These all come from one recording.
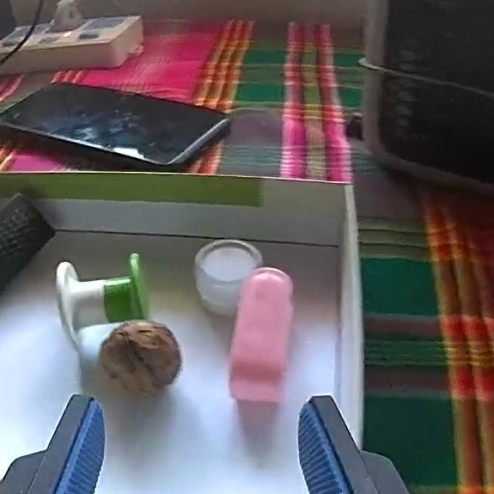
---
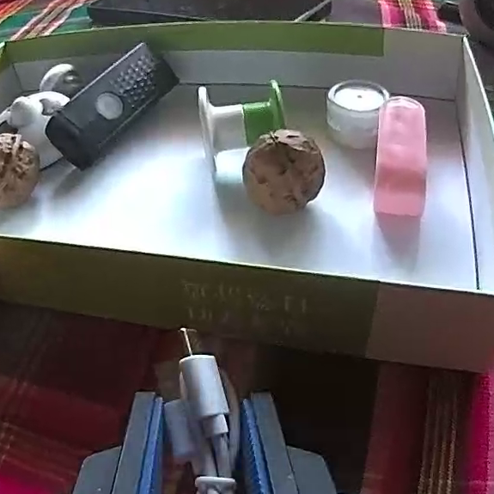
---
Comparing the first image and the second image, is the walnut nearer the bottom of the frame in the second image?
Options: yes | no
no
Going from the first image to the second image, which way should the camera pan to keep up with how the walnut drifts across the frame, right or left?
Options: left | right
right
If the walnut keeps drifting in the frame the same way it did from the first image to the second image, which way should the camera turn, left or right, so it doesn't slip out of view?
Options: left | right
right
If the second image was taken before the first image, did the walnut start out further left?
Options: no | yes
no
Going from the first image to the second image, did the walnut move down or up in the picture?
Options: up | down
up
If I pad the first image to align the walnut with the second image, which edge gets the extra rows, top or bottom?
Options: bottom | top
bottom
